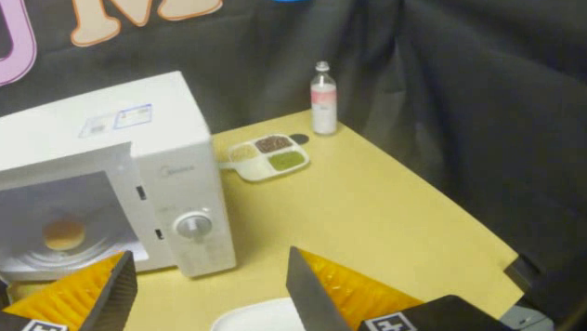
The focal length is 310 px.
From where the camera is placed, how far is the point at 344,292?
10.9 centimetres

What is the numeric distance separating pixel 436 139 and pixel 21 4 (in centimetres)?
126.1

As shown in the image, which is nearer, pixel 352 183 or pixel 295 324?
pixel 295 324

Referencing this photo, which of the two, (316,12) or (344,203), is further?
(316,12)

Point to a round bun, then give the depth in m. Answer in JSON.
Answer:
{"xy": [64, 233], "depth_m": 0.352}

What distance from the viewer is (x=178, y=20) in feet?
1.79

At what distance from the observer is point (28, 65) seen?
1.431 feet

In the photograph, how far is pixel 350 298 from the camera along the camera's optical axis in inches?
4.11

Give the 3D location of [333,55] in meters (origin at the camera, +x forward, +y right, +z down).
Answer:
(0.768, 0.129, -0.338)

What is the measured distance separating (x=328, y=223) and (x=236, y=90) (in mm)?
446

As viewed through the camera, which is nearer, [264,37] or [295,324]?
[295,324]

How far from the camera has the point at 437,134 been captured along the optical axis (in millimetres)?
903

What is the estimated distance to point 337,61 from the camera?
787mm

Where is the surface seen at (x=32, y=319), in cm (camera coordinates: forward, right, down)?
(5.7, -7.9, 6.6)

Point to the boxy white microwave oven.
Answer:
(131, 163)

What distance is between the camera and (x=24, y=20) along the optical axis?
370 millimetres

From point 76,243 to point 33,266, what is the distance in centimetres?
9.1

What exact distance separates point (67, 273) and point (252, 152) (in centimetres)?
46.9

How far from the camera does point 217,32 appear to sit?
0.60 m
